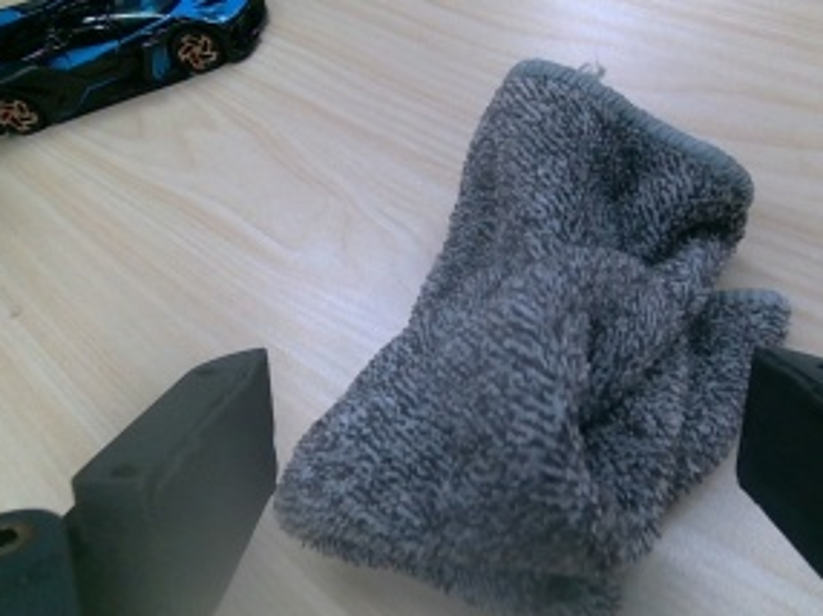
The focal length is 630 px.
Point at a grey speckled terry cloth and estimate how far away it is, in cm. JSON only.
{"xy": [530, 424], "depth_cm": 10.0}
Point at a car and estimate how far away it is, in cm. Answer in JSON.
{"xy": [38, 61], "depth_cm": 27.6}
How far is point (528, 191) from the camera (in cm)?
15.3
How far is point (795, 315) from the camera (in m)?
0.18
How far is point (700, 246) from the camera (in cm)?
16.3
